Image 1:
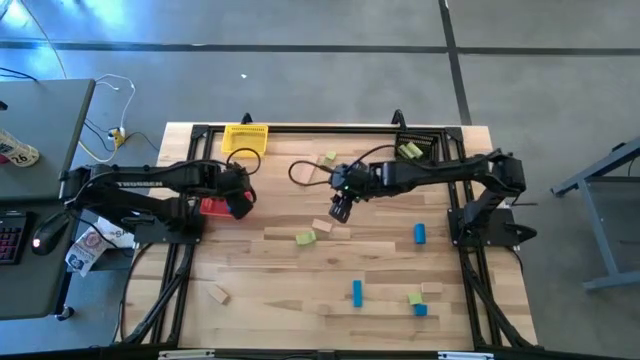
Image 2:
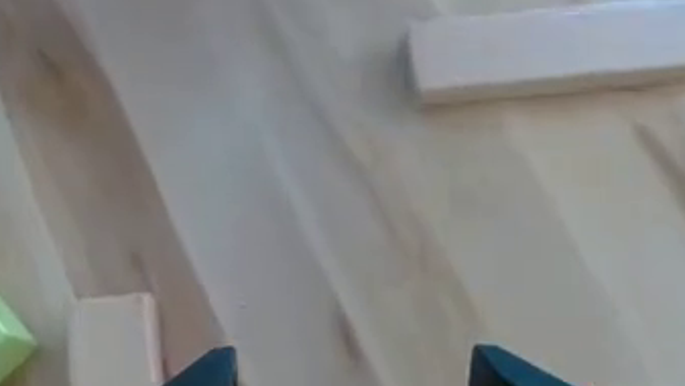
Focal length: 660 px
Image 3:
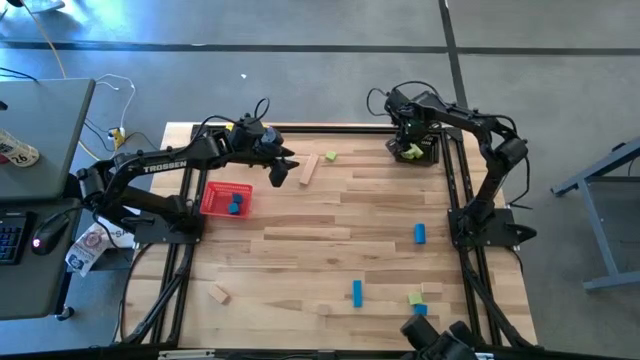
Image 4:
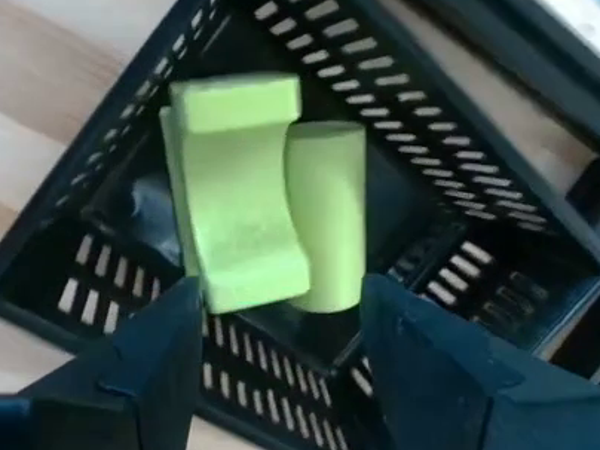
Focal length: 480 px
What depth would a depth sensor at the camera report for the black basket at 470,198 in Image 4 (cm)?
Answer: 18
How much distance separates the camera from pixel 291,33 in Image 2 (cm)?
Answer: 28
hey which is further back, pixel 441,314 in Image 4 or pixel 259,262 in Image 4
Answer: pixel 259,262 in Image 4
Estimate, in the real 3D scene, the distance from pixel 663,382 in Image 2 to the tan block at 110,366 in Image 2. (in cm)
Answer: 20
